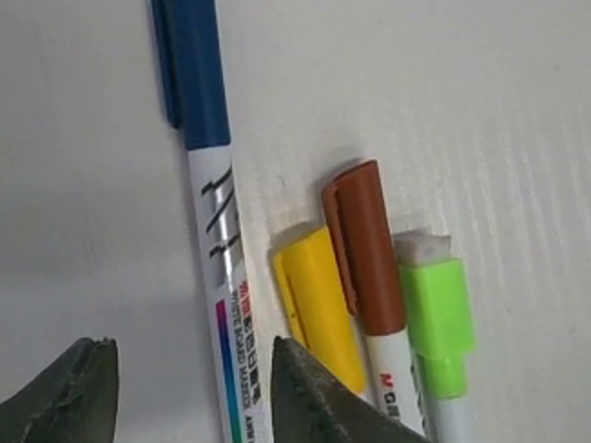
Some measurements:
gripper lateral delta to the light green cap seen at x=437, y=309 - 59 millimeters to the right
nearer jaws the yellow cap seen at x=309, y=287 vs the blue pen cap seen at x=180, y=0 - The yellow cap
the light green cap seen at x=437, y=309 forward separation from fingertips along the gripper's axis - 20 millimeters
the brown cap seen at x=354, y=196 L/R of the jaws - Right
